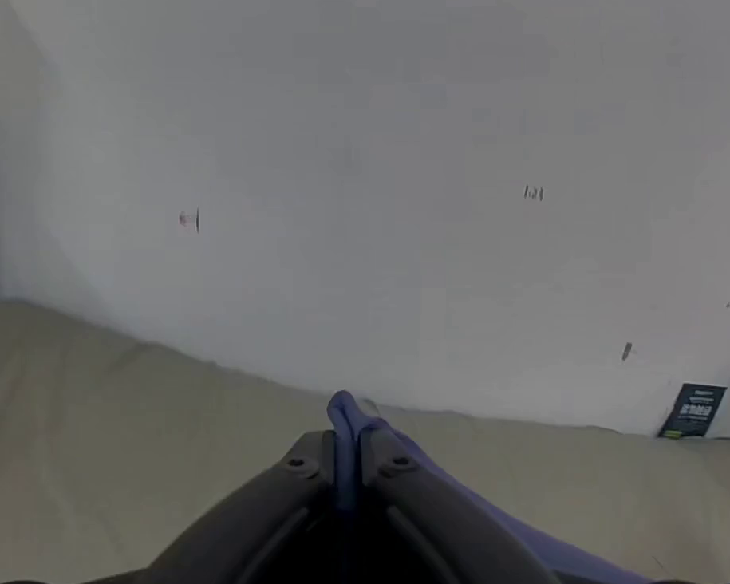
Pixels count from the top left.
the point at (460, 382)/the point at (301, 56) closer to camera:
the point at (301, 56)
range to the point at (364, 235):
83 centimetres
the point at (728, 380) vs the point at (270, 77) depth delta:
19 centimetres
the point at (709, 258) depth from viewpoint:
82 centimetres
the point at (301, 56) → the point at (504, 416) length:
85 centimetres
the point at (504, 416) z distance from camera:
96 centimetres
